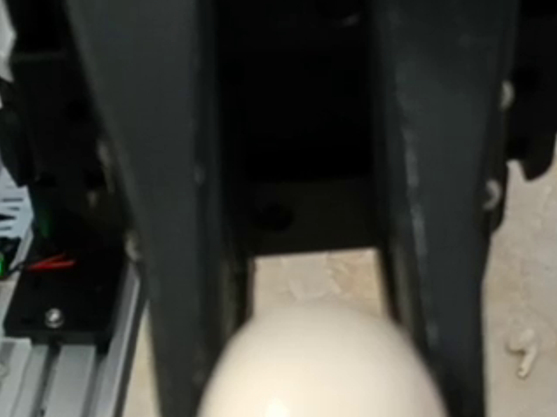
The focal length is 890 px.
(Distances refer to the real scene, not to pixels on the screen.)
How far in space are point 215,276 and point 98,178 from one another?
6.9cm

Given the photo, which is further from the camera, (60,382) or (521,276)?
(521,276)

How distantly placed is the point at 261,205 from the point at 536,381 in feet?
1.275

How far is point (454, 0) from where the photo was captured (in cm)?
11.8

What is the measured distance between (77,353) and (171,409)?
1.505 feet

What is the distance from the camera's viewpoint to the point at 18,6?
145mm

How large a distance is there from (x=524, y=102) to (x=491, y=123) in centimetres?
5.0

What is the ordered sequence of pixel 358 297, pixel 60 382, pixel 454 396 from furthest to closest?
pixel 358 297
pixel 60 382
pixel 454 396

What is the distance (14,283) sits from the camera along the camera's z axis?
0.583 m

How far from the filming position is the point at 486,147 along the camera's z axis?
109 millimetres

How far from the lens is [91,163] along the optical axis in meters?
0.162

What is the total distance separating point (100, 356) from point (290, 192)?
40.4 cm

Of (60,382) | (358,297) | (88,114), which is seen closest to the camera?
(88,114)

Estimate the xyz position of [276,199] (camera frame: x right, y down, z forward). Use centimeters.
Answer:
(0.0, -0.2, 16.0)

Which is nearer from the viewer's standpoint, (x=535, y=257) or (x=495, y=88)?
(x=495, y=88)

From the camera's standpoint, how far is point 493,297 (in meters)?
0.559

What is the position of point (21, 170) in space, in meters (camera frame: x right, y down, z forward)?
(-0.155, -0.023, 0.529)

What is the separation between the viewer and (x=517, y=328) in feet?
1.764

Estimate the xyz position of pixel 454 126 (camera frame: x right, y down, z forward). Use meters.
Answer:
(0.022, -0.010, 0.109)

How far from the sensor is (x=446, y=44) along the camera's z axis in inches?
4.53

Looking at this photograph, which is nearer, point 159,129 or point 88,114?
point 159,129

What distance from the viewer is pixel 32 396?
1.664 feet

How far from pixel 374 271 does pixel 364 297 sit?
2.5cm
